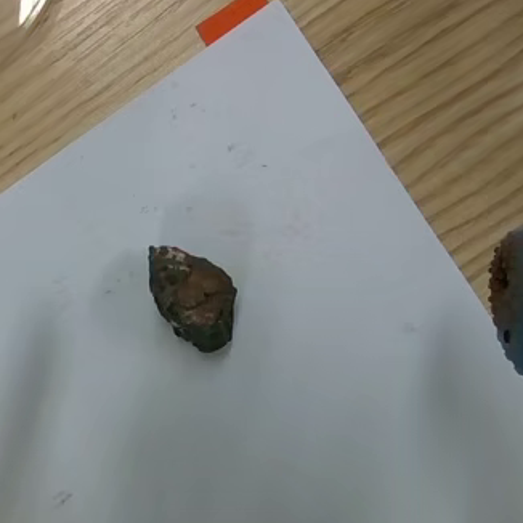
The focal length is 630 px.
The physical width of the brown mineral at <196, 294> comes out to 19mm.
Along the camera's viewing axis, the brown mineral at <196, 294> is 145mm out.
